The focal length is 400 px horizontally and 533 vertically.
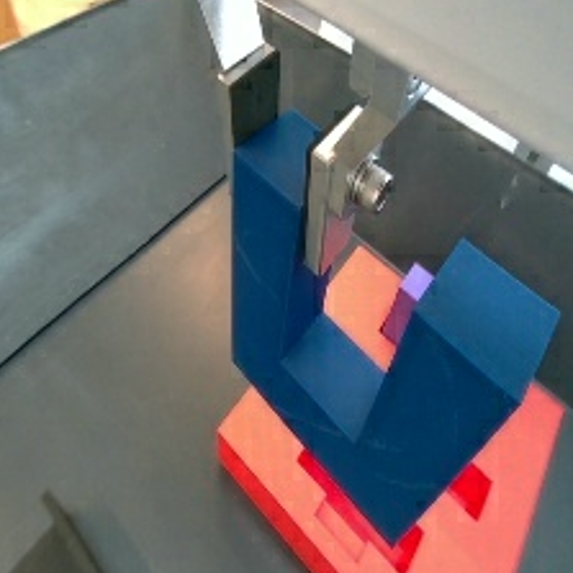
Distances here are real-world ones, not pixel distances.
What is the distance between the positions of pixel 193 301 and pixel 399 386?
37.2 centimetres

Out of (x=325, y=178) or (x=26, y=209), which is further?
(x=26, y=209)

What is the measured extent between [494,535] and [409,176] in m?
0.295

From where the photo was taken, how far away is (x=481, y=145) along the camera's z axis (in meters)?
0.430

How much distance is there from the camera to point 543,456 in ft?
1.184

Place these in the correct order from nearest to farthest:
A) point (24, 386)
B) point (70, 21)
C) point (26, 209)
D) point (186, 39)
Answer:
point (24, 386) < point (26, 209) < point (70, 21) < point (186, 39)

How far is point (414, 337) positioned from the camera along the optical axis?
11.2 cm

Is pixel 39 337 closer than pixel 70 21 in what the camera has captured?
Yes

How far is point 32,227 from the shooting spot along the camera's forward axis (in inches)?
16.51

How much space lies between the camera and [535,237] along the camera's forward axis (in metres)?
0.428

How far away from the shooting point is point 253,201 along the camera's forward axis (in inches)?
5.44

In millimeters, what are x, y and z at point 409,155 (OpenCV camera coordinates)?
(143, -114, 475)

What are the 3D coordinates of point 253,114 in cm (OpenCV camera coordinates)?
(-1.1, -4.4, 13.6)

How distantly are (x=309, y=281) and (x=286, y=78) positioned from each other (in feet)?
1.430

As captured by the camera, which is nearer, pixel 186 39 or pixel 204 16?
pixel 204 16

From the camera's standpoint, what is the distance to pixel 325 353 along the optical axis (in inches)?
6.95

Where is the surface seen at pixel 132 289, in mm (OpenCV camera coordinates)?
(-183, 2, 465)

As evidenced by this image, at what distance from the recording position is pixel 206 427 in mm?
395

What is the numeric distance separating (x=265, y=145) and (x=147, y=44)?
45.9 centimetres

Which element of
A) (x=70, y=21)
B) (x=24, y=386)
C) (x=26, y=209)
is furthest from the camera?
(x=70, y=21)

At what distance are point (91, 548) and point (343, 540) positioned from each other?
0.701 feet

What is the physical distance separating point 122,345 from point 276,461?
20.5 centimetres

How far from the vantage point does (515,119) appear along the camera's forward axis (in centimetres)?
6.6
